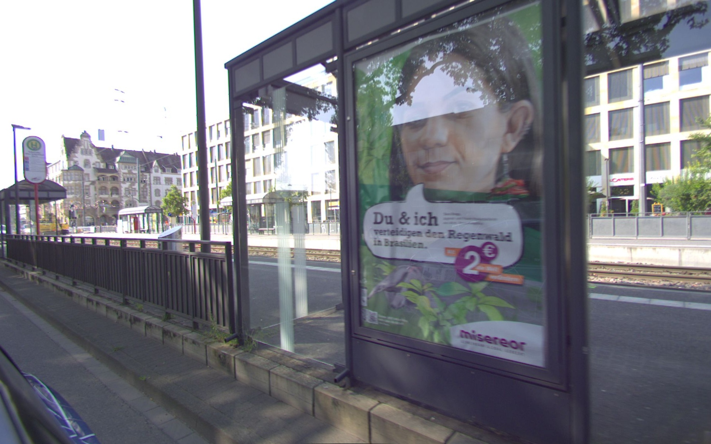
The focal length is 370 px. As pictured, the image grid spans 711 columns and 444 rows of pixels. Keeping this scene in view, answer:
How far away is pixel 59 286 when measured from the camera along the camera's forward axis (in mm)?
7391

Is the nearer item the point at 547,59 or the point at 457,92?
the point at 547,59

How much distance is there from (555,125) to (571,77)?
200 millimetres

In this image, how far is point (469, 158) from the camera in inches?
77.9

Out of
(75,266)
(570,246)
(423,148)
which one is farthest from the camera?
(75,266)

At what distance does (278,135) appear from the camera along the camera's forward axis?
117 inches

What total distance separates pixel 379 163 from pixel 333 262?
10890 mm

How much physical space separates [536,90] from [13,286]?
1173 cm

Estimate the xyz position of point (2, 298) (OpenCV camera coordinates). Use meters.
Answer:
(-7.68, 1.67, 8.16)

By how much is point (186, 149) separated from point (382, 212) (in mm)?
80225

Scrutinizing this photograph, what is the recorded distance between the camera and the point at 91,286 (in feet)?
20.8

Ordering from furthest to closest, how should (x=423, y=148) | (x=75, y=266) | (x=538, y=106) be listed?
(x=75, y=266) → (x=423, y=148) → (x=538, y=106)

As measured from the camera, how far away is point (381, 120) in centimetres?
233

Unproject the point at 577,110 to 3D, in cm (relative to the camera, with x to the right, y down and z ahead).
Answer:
(96, -45, 156)

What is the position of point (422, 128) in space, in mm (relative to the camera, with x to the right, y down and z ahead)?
(419, -517, 2134)

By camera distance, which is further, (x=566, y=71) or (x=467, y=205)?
(x=467, y=205)

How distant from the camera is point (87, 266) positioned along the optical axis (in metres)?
6.48

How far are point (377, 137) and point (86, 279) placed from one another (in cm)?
640

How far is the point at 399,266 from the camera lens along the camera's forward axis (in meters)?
11.3

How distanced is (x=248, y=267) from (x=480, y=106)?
7325 millimetres

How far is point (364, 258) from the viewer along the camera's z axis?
43.0 feet

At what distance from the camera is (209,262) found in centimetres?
991
